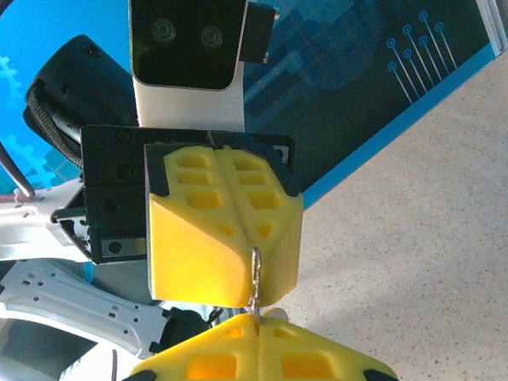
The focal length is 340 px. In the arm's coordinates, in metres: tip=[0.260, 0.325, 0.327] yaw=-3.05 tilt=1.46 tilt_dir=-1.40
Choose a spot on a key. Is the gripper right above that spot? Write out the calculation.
Key: at (254, 276)
Spot straight below the gripper: (258, 333)
Offset right in the image ~ 0.010 m
Offset up in the image ~ 0.003 m
Image right, in the arm's axes = (cos(yaw), sin(yaw)) = (cos(-3.05), sin(-3.05)) = (-0.996, -0.091)
Image up, in the arm's axes = (-sin(yaw), cos(yaw)) = (0.091, -0.996)
Move = offset right * image right + offset up * image up = 0.010 * (-0.996, -0.091) + 0.003 * (0.091, -0.996) = (-0.010, -0.004) m
Goal = tip + move = (0.260, 0.325) + (-0.010, -0.004) = (0.250, 0.321) m
Distance to move = sqrt((-0.010)**2 + (-0.004)**2) = 0.011 m
Lined up (within 0.02 m)? 0.011 < 0.02, so yes
